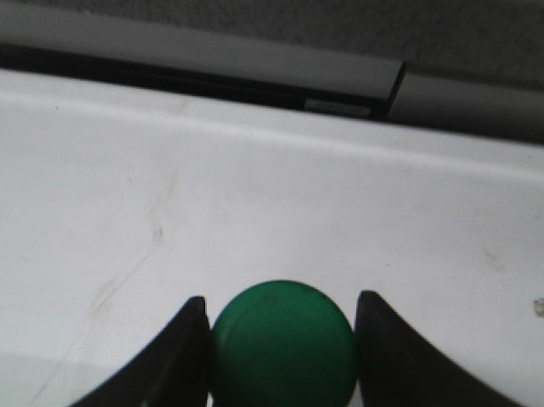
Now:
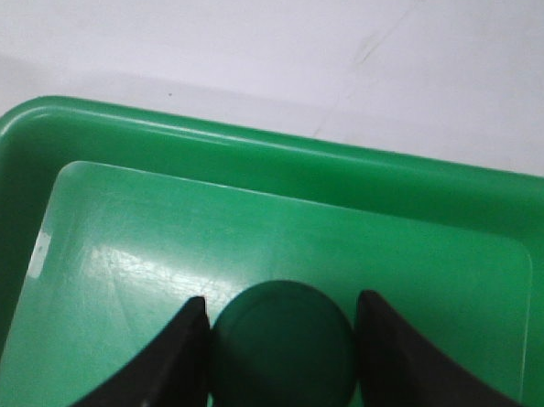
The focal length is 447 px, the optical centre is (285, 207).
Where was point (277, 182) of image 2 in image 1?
out of view
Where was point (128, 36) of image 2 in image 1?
out of view
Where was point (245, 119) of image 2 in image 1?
out of view
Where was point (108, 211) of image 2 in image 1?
out of view
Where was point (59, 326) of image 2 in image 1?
out of view
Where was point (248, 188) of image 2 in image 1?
out of view
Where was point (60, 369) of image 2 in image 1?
out of view
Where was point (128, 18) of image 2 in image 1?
out of view
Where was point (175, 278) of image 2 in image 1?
out of view
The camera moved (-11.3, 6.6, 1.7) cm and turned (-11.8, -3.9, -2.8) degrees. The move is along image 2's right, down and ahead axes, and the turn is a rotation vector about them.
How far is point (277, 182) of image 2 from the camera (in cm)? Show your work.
In image 1: out of view, so can't triangulate
Depth by eye ≈ 18.1 cm
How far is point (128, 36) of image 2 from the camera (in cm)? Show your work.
In image 1: out of view, so can't triangulate
Depth by eye ≈ 20.6 cm
